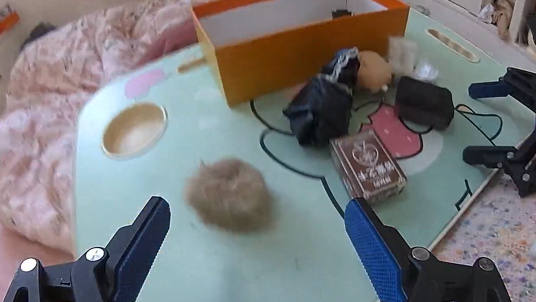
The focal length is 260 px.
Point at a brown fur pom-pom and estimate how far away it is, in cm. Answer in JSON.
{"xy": [228, 192], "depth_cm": 15.9}
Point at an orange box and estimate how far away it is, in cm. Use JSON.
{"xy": [268, 40], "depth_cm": 21.1}
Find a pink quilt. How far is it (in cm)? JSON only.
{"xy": [64, 74], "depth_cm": 67.1}
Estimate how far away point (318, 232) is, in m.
0.163
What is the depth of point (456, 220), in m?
0.145
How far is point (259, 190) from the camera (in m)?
0.164
